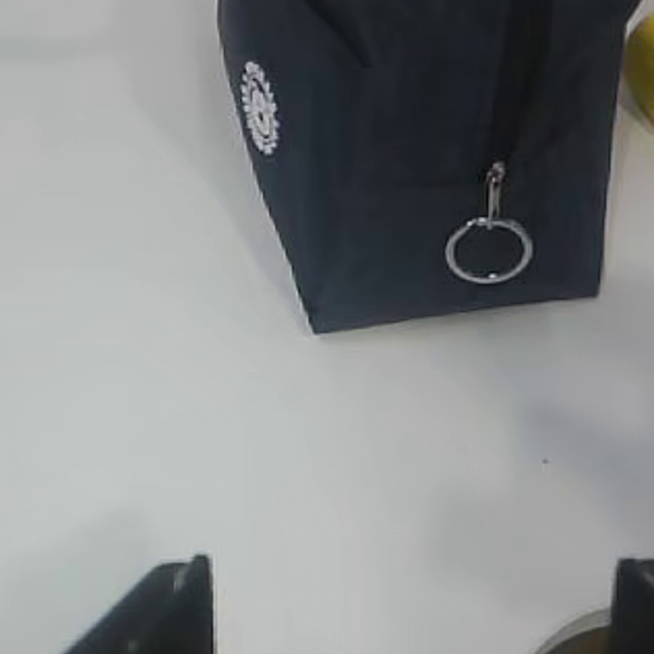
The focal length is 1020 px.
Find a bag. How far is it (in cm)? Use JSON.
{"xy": [423, 52], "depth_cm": 28.7}
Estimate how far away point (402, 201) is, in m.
0.320
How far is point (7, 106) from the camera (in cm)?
44.3
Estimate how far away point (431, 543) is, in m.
0.327
